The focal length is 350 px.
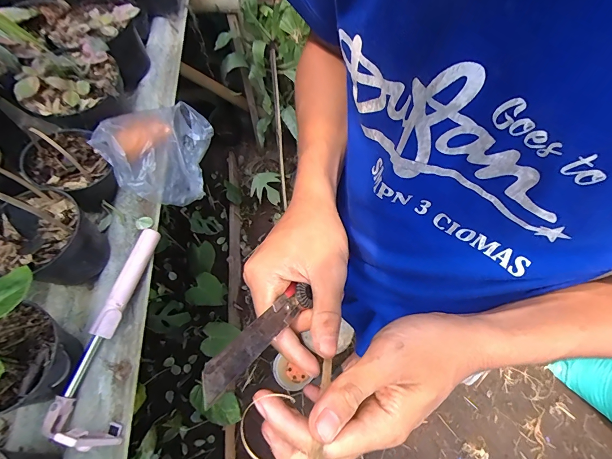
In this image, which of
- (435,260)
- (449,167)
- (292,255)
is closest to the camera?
(449,167)

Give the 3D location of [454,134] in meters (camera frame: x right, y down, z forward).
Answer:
(0.092, -0.059, 0.208)

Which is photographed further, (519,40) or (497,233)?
(497,233)

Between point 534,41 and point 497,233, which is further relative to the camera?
point 497,233

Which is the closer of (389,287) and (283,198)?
(389,287)

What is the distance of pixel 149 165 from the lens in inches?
22.57

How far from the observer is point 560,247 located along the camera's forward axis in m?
0.222

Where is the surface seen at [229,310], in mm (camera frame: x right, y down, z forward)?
(-277, 299, 1321)

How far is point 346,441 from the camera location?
18.5 centimetres

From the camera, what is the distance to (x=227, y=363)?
0.195 metres

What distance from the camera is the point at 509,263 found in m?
0.256

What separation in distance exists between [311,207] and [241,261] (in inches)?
48.20

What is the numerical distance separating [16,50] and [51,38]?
59mm

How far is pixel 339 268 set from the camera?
0.259 metres

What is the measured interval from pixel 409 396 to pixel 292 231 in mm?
135

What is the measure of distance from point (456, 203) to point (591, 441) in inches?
57.68

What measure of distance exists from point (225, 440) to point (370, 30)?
130.0 centimetres

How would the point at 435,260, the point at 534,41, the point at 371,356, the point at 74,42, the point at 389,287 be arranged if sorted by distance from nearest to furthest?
1. the point at 534,41
2. the point at 371,356
3. the point at 435,260
4. the point at 389,287
5. the point at 74,42

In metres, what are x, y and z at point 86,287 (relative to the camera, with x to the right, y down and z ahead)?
(-0.344, 0.092, 0.583)

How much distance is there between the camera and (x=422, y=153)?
226 mm

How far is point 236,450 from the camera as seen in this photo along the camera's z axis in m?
1.205

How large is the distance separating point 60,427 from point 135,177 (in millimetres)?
350

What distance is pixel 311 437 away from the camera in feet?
0.598
